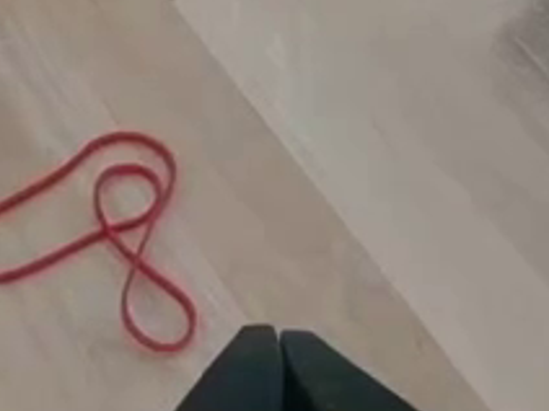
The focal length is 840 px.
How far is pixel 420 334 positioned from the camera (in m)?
0.261

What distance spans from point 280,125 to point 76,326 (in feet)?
0.343

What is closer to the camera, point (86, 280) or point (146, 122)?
point (86, 280)

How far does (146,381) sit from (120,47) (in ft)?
0.424

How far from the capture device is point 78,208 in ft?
0.863

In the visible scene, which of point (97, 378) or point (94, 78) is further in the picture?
point (94, 78)

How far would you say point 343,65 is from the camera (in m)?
0.320

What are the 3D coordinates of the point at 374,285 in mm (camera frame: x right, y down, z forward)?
(31, 25, 268)

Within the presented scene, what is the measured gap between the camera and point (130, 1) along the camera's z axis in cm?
31.8

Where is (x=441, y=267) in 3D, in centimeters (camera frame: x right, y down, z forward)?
(5.3, 2.0, 27.7)

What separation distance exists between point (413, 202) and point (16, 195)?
0.132 metres

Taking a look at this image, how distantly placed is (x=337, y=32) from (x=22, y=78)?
12.2 centimetres

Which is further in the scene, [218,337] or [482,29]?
[482,29]

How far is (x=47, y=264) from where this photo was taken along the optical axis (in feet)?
0.820

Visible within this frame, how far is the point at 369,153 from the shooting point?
298mm

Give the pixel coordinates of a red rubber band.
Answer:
[86, 233]

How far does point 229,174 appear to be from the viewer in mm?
282

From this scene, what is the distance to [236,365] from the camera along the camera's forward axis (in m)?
0.091
